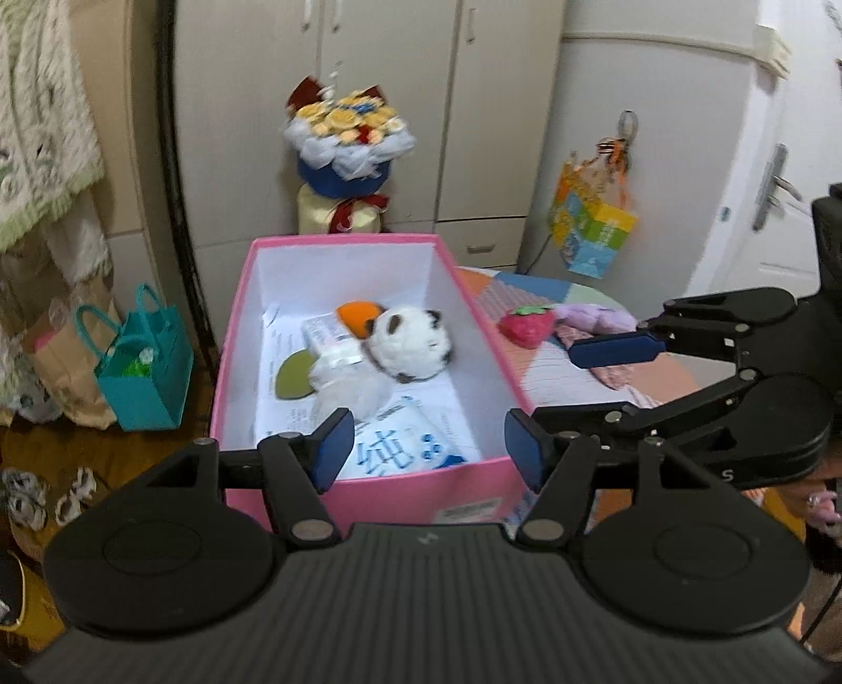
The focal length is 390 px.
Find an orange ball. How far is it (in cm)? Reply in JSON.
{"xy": [355, 314], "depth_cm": 40.7}
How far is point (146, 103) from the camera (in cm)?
74.9
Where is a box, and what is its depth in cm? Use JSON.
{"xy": [293, 279], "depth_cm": 41.6}
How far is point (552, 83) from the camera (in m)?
0.98
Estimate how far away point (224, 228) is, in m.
0.90
